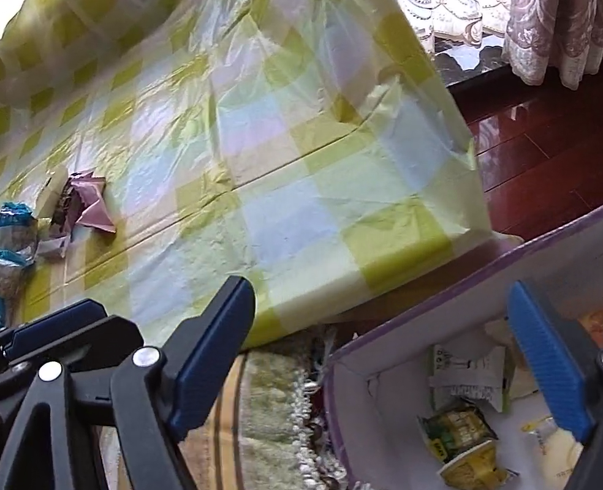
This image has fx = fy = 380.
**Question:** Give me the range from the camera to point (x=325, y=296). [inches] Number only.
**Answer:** 8.9

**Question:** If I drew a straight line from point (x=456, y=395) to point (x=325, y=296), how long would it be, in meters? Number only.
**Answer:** 0.153

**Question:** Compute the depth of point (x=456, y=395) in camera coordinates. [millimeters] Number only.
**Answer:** 276

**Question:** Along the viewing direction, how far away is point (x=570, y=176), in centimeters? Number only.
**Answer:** 85.2

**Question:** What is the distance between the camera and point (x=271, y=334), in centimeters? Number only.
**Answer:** 23.1

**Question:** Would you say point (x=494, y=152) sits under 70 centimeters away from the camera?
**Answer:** No.

